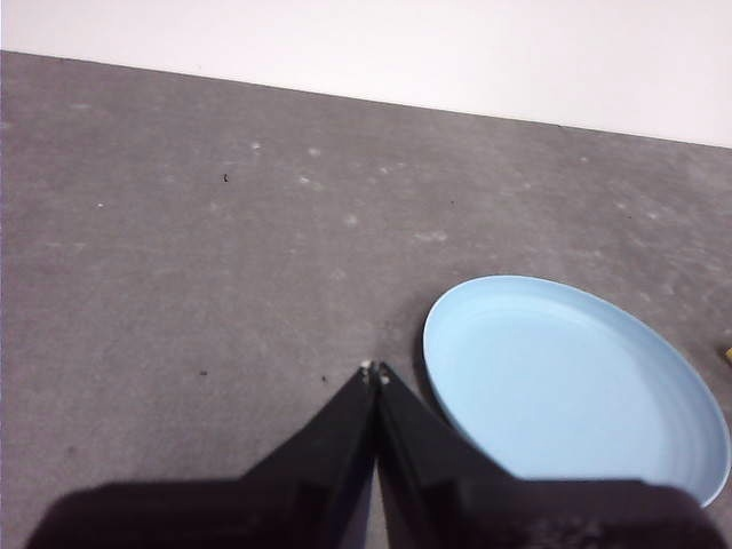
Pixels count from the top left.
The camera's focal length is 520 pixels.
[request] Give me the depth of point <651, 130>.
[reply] ~89.7 cm
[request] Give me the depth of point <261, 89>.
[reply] ~71.0 cm
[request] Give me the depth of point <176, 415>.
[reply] ~28.9 cm
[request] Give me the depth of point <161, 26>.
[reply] ~65.7 cm
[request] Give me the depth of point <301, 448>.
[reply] ~8.8 cm
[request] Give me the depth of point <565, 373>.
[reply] ~37.5 cm
